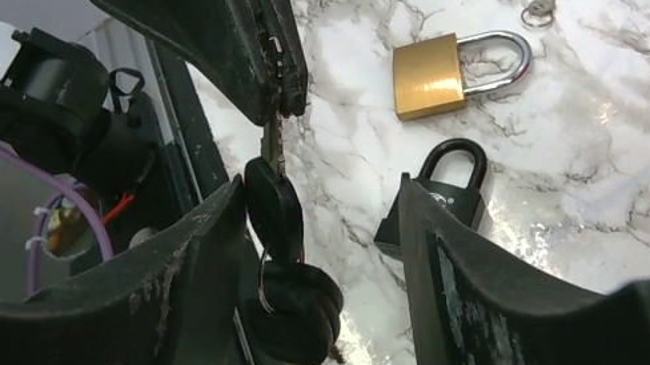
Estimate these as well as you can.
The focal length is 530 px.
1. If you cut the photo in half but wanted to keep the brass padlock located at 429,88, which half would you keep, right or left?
Right.
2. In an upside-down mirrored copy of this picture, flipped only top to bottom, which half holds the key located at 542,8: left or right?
Right.
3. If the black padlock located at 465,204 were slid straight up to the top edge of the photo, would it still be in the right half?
Yes.
